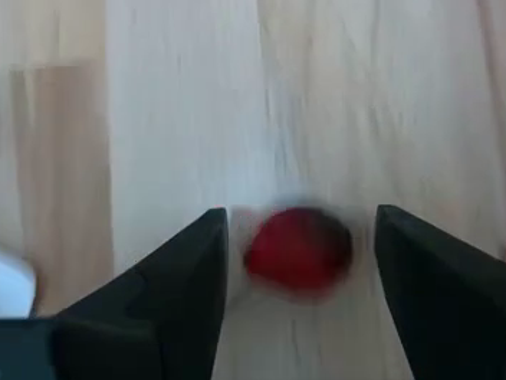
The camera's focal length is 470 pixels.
Question: What's the z-distance of the small dark red cherry at <298, 248> from the camera, in metres? Round it.
Answer: ~0.10 meters

